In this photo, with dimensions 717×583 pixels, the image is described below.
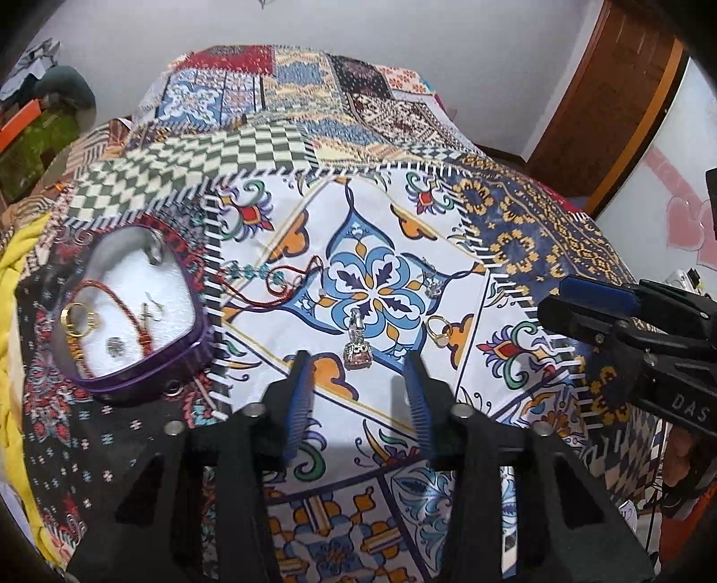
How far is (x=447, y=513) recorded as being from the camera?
97mm

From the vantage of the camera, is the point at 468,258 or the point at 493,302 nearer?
the point at 493,302

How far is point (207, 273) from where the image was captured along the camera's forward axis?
0.16m

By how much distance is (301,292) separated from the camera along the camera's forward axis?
16.4cm

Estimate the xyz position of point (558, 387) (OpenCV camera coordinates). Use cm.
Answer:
(12.2, 6.0, 12.8)

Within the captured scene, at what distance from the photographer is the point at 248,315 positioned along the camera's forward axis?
146 mm

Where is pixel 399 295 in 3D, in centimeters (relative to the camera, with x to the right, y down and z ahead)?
(2.6, 0.4, 18.0)

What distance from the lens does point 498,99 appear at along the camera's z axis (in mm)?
1374

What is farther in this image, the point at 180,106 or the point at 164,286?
the point at 180,106

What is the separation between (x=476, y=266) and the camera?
203 mm

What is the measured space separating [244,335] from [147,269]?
7.1cm

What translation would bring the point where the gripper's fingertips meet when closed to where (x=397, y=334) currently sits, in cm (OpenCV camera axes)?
(2.3, -0.8, 3.1)

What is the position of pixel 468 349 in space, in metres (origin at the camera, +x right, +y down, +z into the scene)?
(0.070, 0.039, 0.164)

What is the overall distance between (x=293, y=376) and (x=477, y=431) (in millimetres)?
69

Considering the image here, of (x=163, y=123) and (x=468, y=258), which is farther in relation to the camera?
(x=163, y=123)

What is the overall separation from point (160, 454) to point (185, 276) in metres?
0.09

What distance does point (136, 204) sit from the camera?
0.536ft

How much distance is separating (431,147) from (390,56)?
1242 mm

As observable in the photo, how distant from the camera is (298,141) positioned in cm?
21.9

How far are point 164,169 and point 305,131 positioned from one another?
14.2 centimetres

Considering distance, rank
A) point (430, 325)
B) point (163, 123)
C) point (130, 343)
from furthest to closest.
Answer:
point (163, 123), point (430, 325), point (130, 343)

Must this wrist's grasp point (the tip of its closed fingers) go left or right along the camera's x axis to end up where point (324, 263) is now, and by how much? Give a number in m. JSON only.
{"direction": "left", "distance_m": 0.022}

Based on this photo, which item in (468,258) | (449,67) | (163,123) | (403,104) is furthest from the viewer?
(449,67)

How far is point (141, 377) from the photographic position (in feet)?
0.29

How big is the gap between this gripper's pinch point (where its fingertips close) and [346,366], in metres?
0.02

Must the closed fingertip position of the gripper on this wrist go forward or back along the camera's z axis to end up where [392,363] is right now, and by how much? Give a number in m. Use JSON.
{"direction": "forward", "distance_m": 0.019}

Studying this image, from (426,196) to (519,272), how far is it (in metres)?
0.10
